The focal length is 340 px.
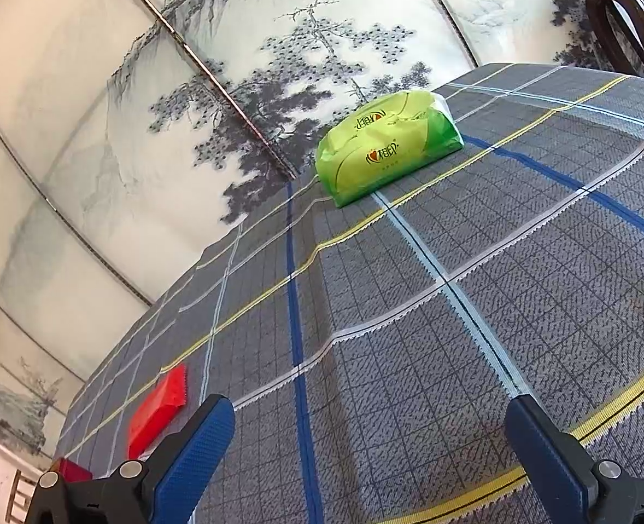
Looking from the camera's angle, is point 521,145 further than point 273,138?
No

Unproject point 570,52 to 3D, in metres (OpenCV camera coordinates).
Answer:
(0.628, -0.603, 0.591)

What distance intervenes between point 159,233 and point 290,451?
691mm

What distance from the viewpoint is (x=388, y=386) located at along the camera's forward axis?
0.147 m

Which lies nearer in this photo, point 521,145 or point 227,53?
point 521,145

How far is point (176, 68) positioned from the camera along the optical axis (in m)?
0.548

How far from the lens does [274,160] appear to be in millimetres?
667

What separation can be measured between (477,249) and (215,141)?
1.974 feet

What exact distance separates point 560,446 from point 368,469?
83 millimetres

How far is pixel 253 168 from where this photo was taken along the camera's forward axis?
26.46 inches

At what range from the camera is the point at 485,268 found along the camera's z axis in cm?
16.3

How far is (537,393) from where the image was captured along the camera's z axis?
9.9 centimetres

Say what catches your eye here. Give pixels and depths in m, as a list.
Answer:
- green pack [386,145]: 0.284 m

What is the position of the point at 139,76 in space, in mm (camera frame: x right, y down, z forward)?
(-384, -386, 542)

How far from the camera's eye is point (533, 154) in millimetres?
206

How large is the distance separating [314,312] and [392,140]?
0.165m

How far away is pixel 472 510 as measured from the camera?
8.4 cm

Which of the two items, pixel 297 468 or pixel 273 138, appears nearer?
pixel 297 468
